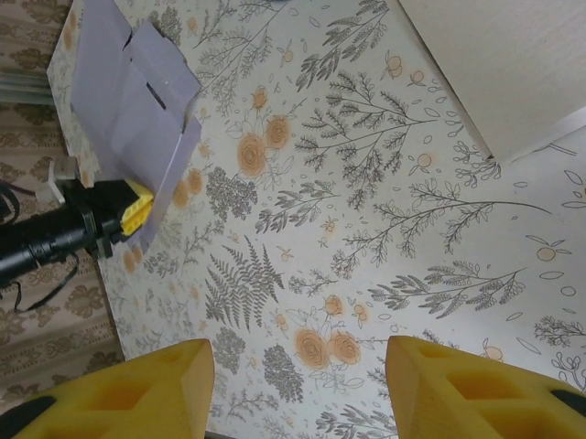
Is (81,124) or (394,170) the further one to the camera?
(81,124)

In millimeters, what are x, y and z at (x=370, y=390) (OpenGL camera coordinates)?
(63, -145, -299)

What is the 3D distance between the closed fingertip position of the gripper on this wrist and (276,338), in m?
0.291

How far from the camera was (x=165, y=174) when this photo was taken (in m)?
0.466

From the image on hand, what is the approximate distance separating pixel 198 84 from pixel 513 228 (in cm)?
33.3

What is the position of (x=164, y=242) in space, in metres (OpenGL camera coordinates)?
(-0.183, -0.033, -0.498)

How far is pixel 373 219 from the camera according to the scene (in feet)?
0.893

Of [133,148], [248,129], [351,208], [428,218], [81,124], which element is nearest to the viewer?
[428,218]

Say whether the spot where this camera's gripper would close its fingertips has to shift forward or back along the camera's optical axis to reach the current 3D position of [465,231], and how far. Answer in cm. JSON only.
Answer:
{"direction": "forward", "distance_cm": 13.5}

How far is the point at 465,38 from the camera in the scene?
21.1 centimetres

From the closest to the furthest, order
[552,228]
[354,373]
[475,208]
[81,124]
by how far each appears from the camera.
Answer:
[552,228] < [475,208] < [354,373] < [81,124]

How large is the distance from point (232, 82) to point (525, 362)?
0.331 m

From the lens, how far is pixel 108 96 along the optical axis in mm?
543

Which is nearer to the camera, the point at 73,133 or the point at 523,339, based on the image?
the point at 523,339

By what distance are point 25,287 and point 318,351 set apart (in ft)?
2.061

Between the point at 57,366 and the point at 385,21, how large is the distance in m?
0.782

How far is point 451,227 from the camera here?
0.768 ft

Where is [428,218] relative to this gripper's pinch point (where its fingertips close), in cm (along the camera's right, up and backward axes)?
(8.9, 3.6, -15.0)

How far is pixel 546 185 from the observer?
196 millimetres

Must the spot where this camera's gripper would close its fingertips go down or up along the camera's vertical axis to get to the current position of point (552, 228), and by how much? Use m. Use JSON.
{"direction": "up", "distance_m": 0.031}

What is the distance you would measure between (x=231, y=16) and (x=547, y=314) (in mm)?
350

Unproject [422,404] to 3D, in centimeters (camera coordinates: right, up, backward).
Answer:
(2.5, -3.6, -6.9)

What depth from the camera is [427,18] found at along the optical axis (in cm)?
22.3

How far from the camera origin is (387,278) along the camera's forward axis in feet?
0.891

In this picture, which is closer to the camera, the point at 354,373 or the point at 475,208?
the point at 475,208

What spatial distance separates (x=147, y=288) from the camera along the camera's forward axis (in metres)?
0.559

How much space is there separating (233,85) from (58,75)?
0.532 metres
